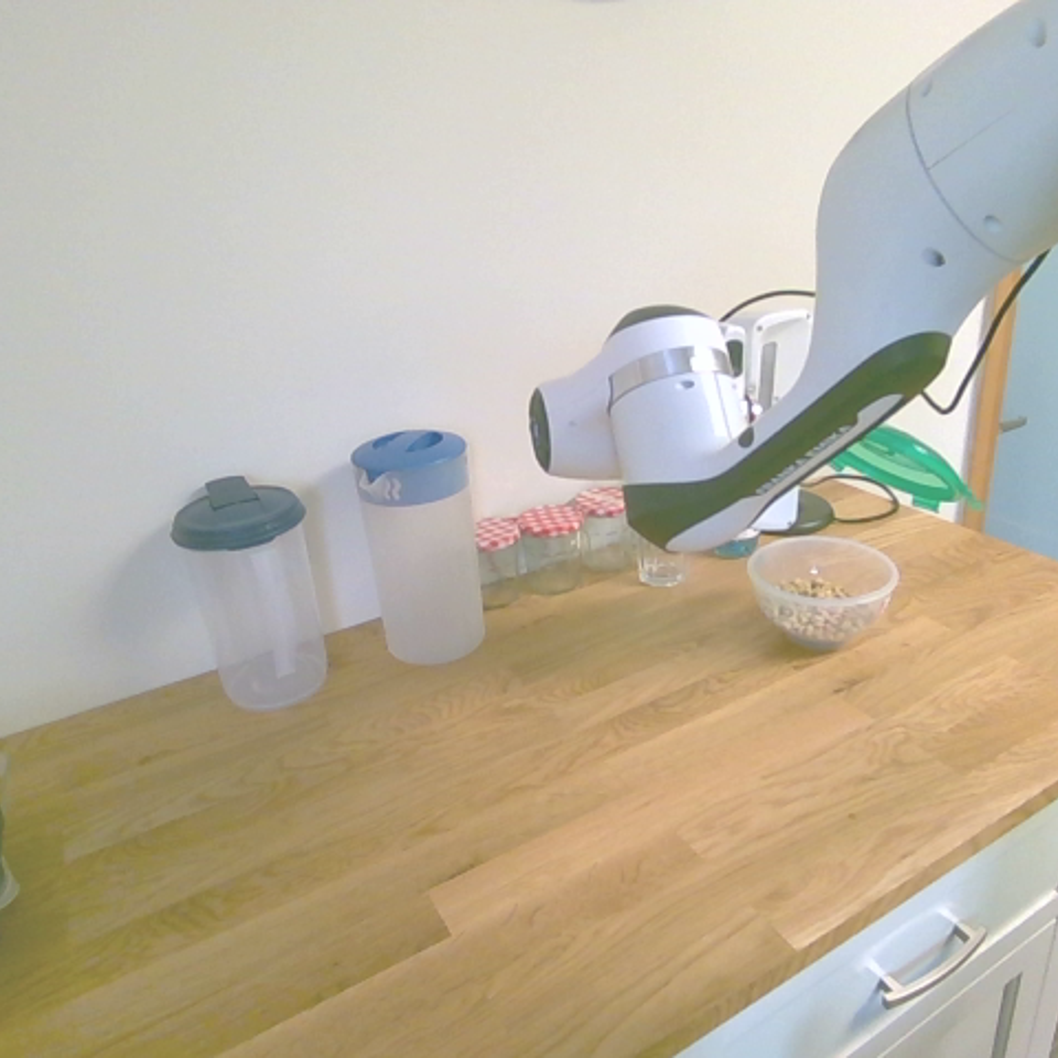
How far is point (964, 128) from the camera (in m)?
0.399
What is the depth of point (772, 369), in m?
0.751
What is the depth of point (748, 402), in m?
0.744
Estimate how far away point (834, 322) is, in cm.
47.5
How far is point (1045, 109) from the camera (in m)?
0.375
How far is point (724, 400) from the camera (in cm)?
60.7
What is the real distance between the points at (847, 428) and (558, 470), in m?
0.253
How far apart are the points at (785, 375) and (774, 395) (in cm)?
1.9
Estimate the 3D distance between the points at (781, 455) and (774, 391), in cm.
24.9
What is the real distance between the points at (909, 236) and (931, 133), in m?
0.047
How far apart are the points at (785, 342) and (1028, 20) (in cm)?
37.3
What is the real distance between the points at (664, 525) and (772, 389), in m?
0.230
